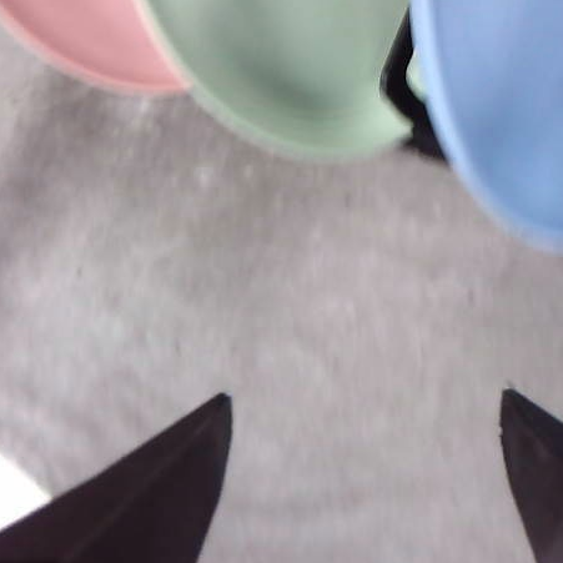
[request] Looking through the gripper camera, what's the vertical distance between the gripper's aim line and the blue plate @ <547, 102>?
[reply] Estimate: 53 millimeters up.
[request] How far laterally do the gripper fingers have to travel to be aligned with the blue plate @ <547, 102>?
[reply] 81 millimeters to the right, more or less.
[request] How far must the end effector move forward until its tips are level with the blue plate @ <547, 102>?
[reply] Looks like 157 millimeters.
